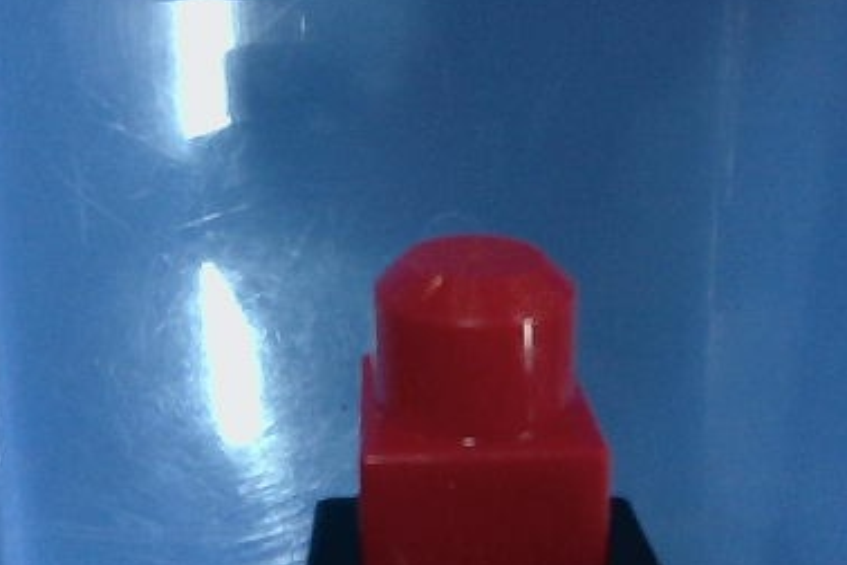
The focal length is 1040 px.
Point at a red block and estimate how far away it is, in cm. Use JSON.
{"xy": [482, 447], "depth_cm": 12.6}
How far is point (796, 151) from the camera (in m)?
0.218
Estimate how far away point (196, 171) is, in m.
0.214
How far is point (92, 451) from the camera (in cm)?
23.2
